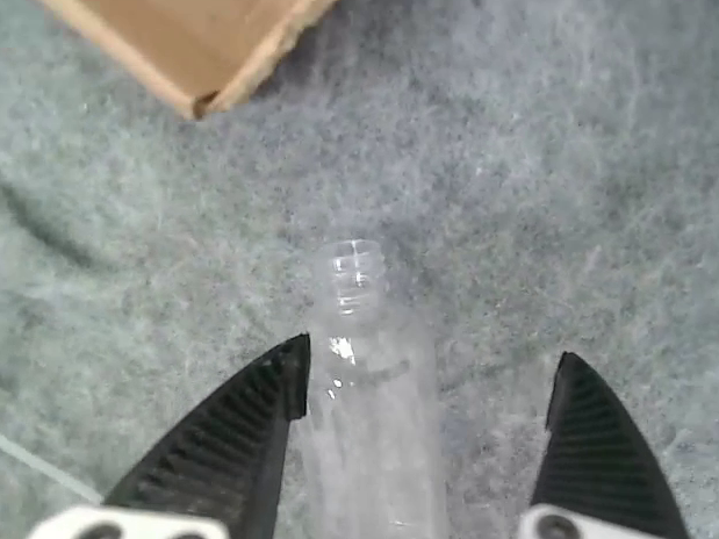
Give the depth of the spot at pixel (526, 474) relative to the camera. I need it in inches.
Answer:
~7.4 in
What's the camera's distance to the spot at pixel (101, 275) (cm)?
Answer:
~15.9 cm
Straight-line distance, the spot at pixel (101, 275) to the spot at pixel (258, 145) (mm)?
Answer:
~61 mm
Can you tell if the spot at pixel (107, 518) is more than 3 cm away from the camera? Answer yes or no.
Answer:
yes
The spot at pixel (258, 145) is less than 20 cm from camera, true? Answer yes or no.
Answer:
yes
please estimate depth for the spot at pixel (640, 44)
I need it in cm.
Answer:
~15.0 cm
